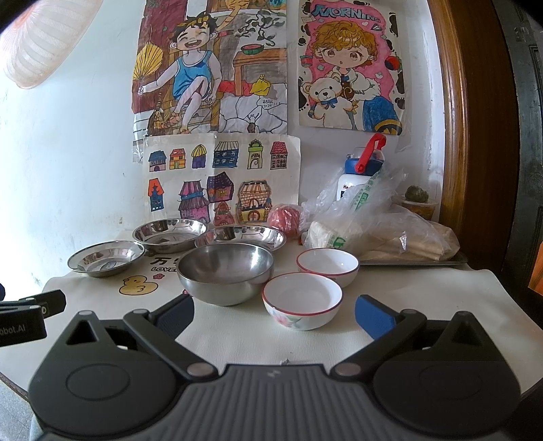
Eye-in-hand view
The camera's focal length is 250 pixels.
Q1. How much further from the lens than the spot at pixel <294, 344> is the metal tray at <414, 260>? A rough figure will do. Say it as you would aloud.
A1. six inches

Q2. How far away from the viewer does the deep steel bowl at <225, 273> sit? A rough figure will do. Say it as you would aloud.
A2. thirteen inches

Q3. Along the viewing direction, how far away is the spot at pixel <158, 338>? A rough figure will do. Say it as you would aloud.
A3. three inches

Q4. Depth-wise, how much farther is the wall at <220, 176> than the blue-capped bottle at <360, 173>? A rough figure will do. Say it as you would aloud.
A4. three inches

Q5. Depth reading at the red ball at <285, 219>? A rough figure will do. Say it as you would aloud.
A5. twenty inches

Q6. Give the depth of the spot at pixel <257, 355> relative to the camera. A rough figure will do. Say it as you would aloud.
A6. nine inches

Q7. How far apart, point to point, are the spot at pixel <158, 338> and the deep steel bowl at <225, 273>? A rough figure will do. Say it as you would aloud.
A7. eleven inches

